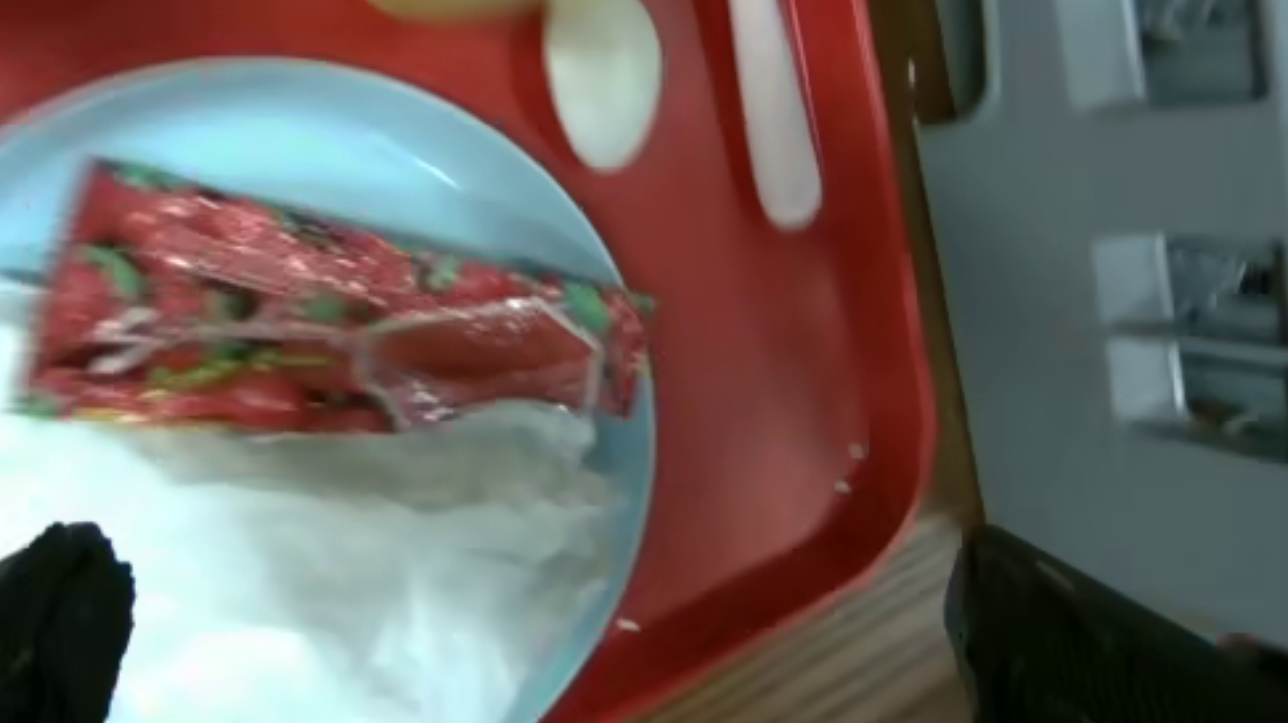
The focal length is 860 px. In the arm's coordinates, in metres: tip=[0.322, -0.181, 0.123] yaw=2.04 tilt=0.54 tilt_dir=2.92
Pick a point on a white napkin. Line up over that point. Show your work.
White napkin: pixel (221, 554)
Spot straight below the gripper: (362, 389)
Gap right in the image ≈ -0.031 m
Gap up in the image ≈ -0.034 m
Image right, in the arm's axes = (cos(yaw), sin(yaw)) = (cos(2.04), sin(2.04)) = (-0.452, 0.892)
Image up, in the arm's axes = (-sin(yaw), cos(yaw)) = (-0.892, -0.452)
Move = gap right × image right + gap up × image up = -0.031 × (-0.452, 0.892) + (-0.034) × (-0.892, -0.452) = (0.044, -0.012) m
Target = tip + move = (0.322, -0.181) + (0.044, -0.012) = (0.366, -0.193) m
Length of the move = √(0.044² + (-0.012)²) = 0.046 m
Already lined up (within 0.02 m)? 0.046 ≥ 0.02, so no
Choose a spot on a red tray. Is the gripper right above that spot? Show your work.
Red tray: pixel (817, 422)
Spot straight below the gripper: (362, 389)
Gap right in the image ≈ 0.150 m
Gap up in the image ≈ -0.025 m
Image right, in the arm's axes = (cos(yaw), sin(yaw)) = (cos(2.04), sin(2.04)) = (-0.452, 0.892)
Image up, in the arm's axes = (-sin(yaw), cos(yaw)) = (-0.892, -0.452)
Move = gap right × image right + gap up × image up = 0.150 × (-0.452, 0.892) + (-0.025) × (-0.892, -0.452) = (-0.045, 0.145) m
Target = tip + move = (0.322, -0.181) + (-0.045, 0.145) = (0.277, -0.036) m
Length of the move = √((-0.045)² + 0.145²) = 0.152 m
Lined up (within 0.02 m)? 0.152 ≥ 0.02, so no
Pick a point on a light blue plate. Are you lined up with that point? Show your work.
Light blue plate: pixel (483, 170)
Spot straight below the gripper: (362, 389)
Gap right in the image ≈ 0.034 m
Gap up in the image ≈ 0.051 m
Image right, in the arm's axes = (cos(yaw), sin(yaw)) = (cos(2.04), sin(2.04)) = (-0.452, 0.892)
Image up, in the arm's axes = (-sin(yaw), cos(yaw)) = (-0.892, -0.452)
Move = gap right × image right + gap up × image up = 0.034 × (-0.452, 0.892) + 0.051 × (-0.892, -0.452) = (-0.061, 0.007) m
Target = tip + move = (0.322, -0.181) + (-0.061, 0.007) = (0.261, -0.174) m
Length of the move = √((-0.061)² + 0.007²) = 0.061 m
Lined up (within 0.02 m)? 0.061 ≥ 0.02, so no
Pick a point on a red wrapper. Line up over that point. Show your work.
Red wrapper: pixel (340, 316)
Spot straight below the gripper: (362, 389)
Gap right in the image ≈ -0.005 m
Gap up in the image ≈ 0.016 m
Image right, in the arm's axes = (cos(yaw), sin(yaw)) = (cos(2.04), sin(2.04)) = (-0.452, 0.892)
Image up, in the arm's axes = (-sin(yaw), cos(yaw)) = (-0.892, -0.452)
Move = gap right × image right + gap up × image up = -0.005 × (-0.452, 0.892) + 0.016 × (-0.892, -0.452) = (-0.012, -0.012) m
Target = tip + move = (0.322, -0.181) + (-0.012, -0.012) = (0.310, -0.193) m
Length of the move = √((-0.012)² + (-0.012)²) = 0.017 m
Already lined up (within 0.02 m)? 0.017 < 0.02, so yes
